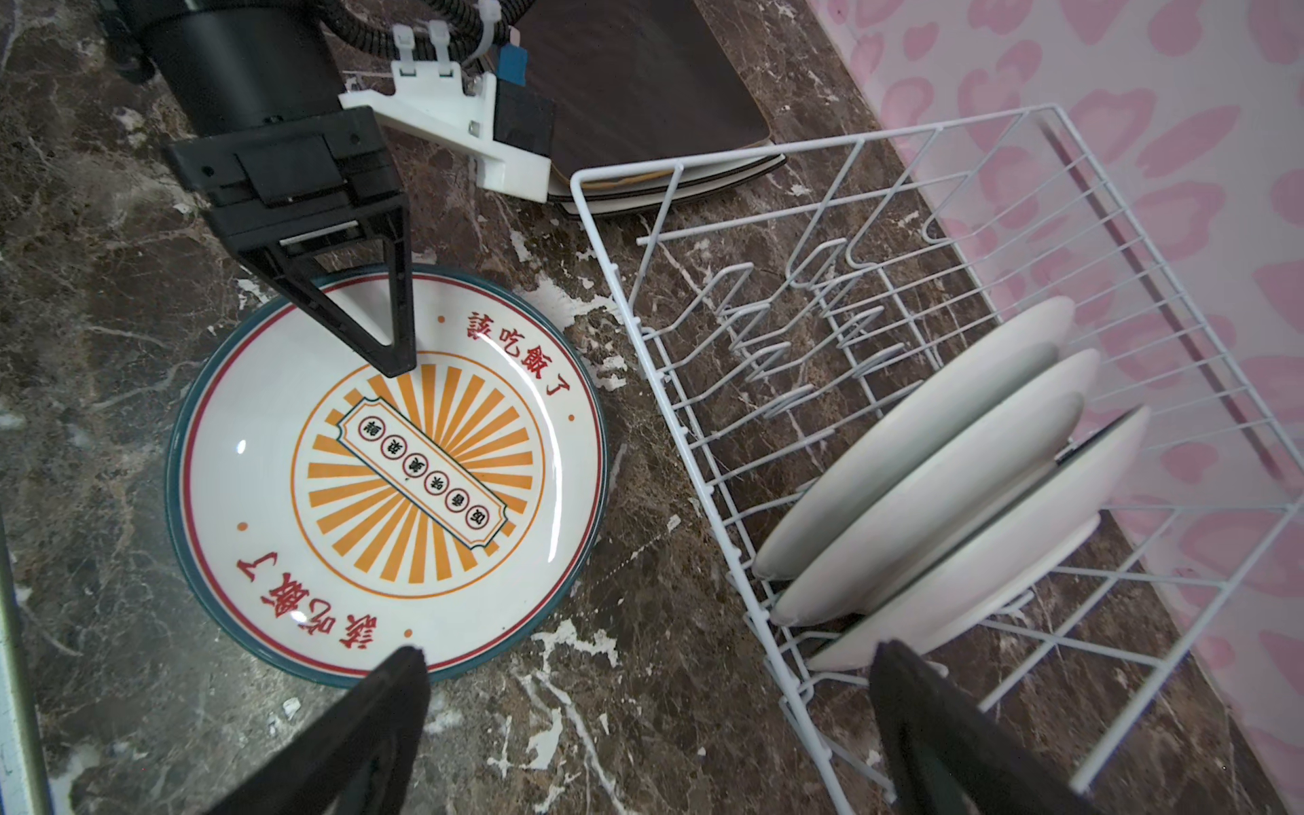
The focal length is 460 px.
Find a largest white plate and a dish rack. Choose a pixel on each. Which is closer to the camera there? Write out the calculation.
Largest white plate: pixel (1016, 352), depth ≈ 17.0 cm
Dish rack: pixel (785, 341), depth ≈ 37.1 cm
Comparison: 17.0 < 37.1
Closer to the camera: largest white plate
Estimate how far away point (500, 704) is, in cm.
24.1
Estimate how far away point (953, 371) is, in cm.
16.8
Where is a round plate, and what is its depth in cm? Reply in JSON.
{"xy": [387, 513], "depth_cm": 24.5}
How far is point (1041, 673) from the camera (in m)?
0.35
